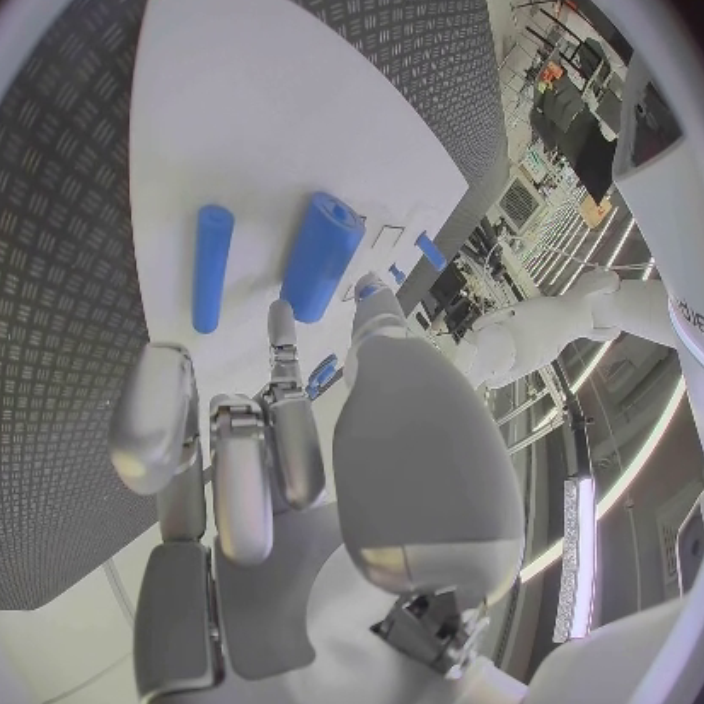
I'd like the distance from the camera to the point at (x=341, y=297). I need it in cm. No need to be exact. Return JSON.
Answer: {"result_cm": 24}
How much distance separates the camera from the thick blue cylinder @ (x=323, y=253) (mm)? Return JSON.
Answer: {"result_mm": 119}
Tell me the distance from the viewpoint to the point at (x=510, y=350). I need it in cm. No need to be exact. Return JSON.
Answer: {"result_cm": 37}
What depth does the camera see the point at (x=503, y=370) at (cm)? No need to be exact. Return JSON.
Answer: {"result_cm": 37}
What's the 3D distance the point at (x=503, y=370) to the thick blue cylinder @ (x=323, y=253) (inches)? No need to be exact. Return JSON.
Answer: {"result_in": 16}
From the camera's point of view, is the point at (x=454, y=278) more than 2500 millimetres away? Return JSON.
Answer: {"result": false}
